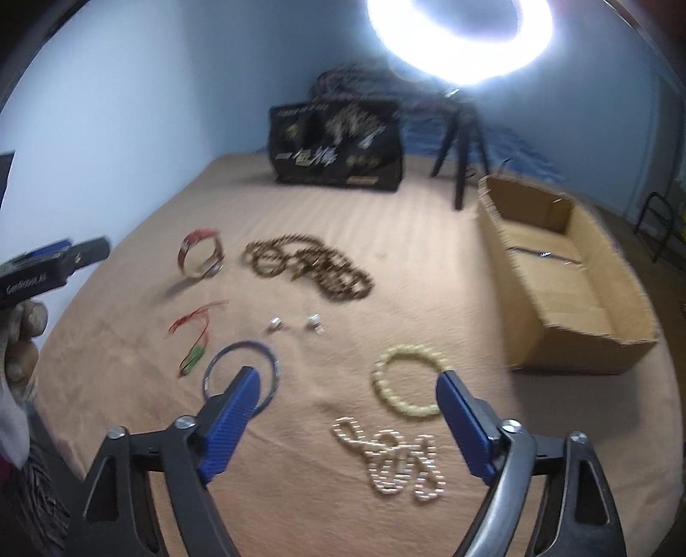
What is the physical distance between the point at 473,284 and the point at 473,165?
0.419m

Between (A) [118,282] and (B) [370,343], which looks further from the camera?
(A) [118,282]

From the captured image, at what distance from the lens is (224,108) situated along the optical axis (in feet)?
1.819

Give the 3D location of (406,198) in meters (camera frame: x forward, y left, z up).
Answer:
(0.384, -0.096, 0.156)

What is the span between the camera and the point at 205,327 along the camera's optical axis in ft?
0.778

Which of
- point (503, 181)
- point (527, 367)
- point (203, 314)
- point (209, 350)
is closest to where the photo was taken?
point (527, 367)

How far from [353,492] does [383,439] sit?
0.043 m

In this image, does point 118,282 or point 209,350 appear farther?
point 118,282

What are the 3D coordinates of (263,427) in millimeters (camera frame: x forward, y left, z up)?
(170, 59, -94)

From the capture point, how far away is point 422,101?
850mm

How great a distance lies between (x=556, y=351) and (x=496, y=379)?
54mm

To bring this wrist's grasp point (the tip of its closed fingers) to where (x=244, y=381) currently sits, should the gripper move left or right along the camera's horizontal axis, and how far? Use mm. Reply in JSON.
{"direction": "left", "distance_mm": 40}

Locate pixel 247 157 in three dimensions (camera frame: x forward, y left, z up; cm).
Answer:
(59.7, 25.9, 37.5)

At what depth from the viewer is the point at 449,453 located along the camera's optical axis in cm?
14.7

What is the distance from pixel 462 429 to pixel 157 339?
0.938 ft

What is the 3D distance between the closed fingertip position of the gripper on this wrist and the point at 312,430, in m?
0.072

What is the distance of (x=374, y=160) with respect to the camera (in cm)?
37.2

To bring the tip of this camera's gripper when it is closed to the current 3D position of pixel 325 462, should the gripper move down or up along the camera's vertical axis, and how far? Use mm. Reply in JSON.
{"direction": "down", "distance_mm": 72}

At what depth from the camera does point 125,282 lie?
0.987 ft

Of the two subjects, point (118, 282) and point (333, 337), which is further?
point (118, 282)

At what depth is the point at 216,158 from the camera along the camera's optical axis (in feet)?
1.994

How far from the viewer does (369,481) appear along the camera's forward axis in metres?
0.141

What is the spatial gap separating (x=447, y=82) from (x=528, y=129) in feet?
4.582

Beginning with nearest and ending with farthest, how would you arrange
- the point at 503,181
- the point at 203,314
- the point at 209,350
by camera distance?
the point at 209,350 → the point at 203,314 → the point at 503,181

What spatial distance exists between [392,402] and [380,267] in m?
0.144

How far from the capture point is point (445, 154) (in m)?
0.404

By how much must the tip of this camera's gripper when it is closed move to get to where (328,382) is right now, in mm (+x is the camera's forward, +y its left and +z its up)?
(63, 13, -27)
